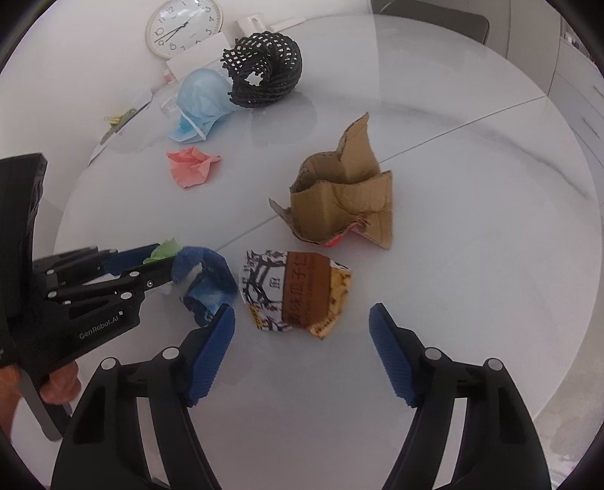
What depth does the camera see the point at x=210, y=371 at? In centimeters, please.
7.8 centimetres
How far is the point at x=210, y=220 from where the picture was taken? In centimeters, please.
19.6 centimetres
What distance is the point at x=114, y=347 from the camera at? In centimeters, please.
16.8 centimetres
Estimate, in the real 3D scene, the distance from the point at x=114, y=347 to the point at x=464, y=326. In centimeters, please.
30.6 centimetres
In three-dimensional space, how far apart are the point at x=190, y=262 and the point at x=210, y=371? In centimeters, please.
7.5 centimetres
Work out whether the point at x=337, y=195 or the point at x=143, y=250 is the more distant one.
the point at x=143, y=250
Checking: how far is the point at x=190, y=262 from my camera right now? In centimeters, please.
13.3 centimetres
what's the real distance the point at x=143, y=250 to the point at x=337, y=195
In centimeters, please.
16.0 centimetres
